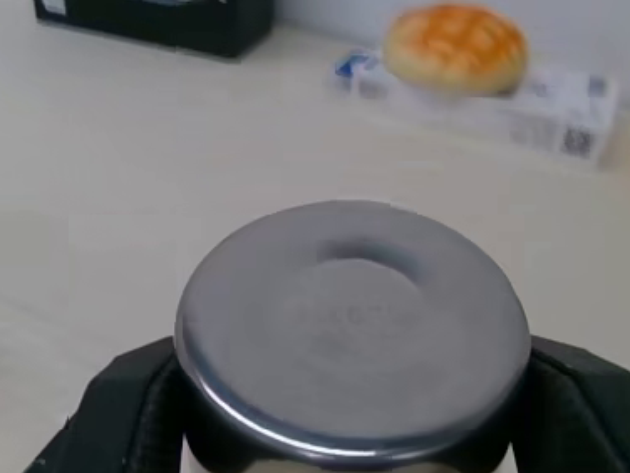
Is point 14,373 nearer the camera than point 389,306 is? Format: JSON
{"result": false}
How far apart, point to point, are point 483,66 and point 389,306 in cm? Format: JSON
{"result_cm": 40.3}
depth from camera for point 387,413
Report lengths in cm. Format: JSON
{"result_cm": 7.5}
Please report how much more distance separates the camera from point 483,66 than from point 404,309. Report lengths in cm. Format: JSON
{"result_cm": 37.1}
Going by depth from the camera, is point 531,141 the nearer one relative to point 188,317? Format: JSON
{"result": false}
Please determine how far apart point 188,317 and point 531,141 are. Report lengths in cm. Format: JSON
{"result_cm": 42.2}
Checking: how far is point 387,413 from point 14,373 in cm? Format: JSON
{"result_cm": 21.9}
